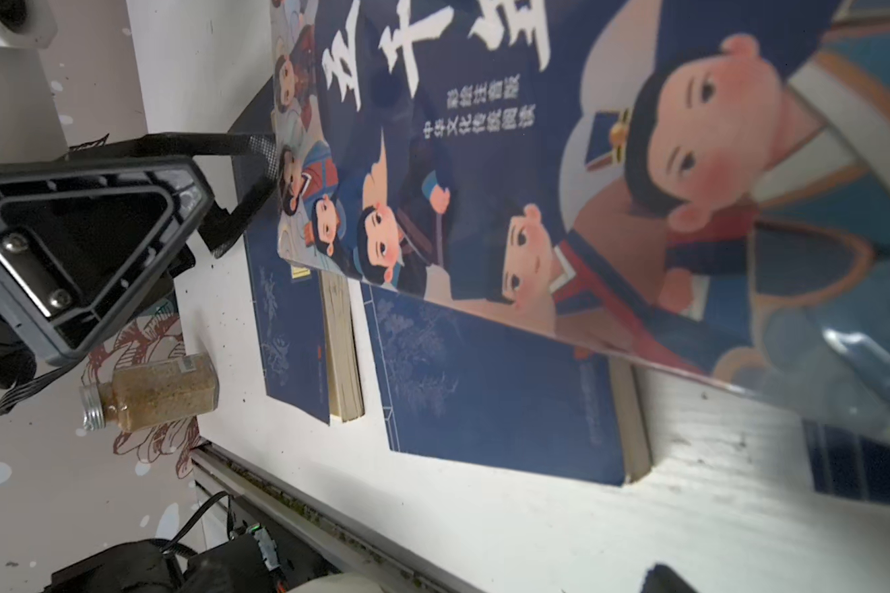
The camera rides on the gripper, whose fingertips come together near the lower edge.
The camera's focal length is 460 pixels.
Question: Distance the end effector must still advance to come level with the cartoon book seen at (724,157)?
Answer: In the pointing direction, the distance still to close between the jaws and the cartoon book seen at (724,157) is 1.8 centimetres.

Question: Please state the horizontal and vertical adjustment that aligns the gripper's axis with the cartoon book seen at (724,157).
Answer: The sideways and vertical offset from the gripper's axis to the cartoon book seen at (724,157) is 5.0 centimetres to the right and 7.7 centimetres up.

